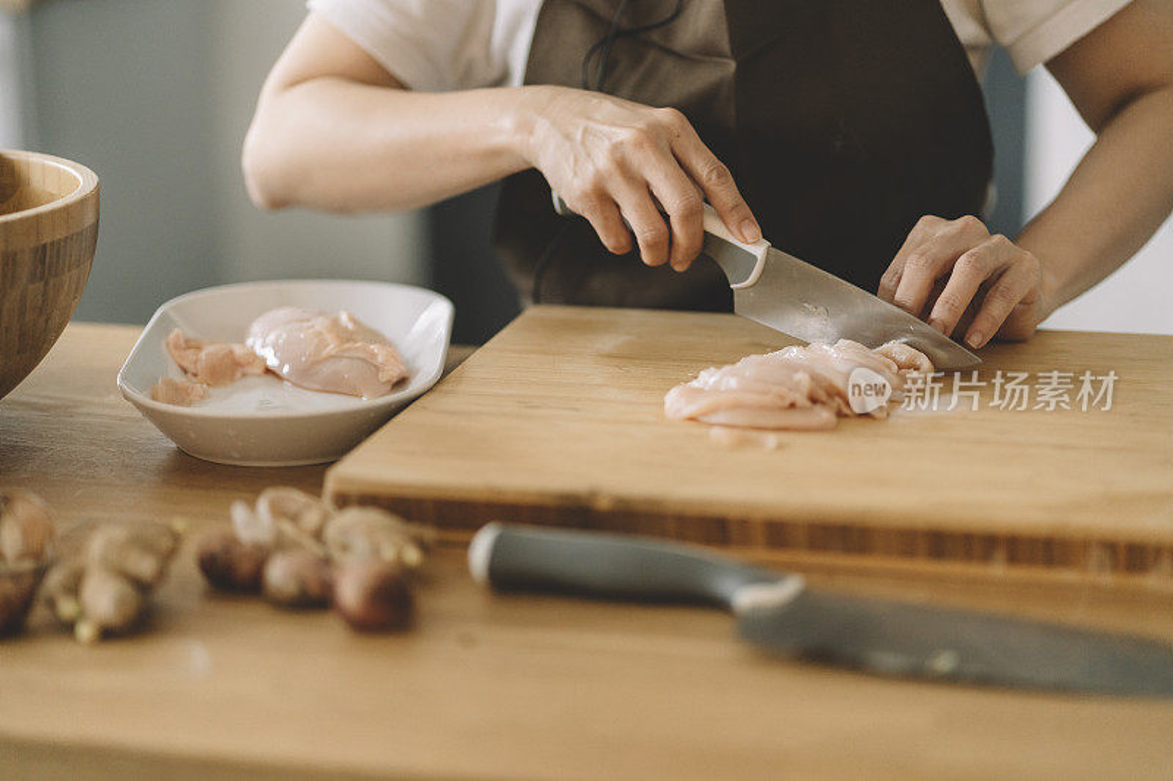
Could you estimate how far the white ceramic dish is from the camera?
approx. 39.4 inches

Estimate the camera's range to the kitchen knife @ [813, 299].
approx. 41.5 inches

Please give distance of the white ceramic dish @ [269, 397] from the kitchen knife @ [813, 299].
approx. 13.3 inches

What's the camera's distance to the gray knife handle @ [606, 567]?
approx. 31.0 inches

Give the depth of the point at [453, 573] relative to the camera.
approx. 33.0 inches

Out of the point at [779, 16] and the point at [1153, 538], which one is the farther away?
the point at [779, 16]

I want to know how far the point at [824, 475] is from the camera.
approx. 34.4 inches

